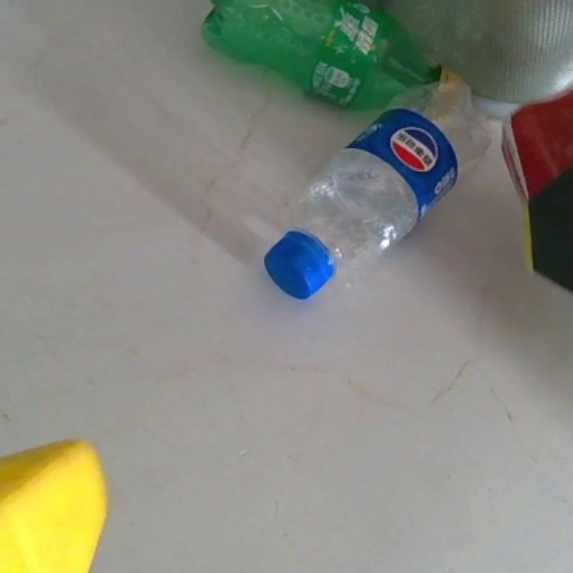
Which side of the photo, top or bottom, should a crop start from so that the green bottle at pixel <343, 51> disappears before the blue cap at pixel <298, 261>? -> top
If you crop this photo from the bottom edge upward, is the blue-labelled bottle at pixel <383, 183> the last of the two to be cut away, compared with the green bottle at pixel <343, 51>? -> no
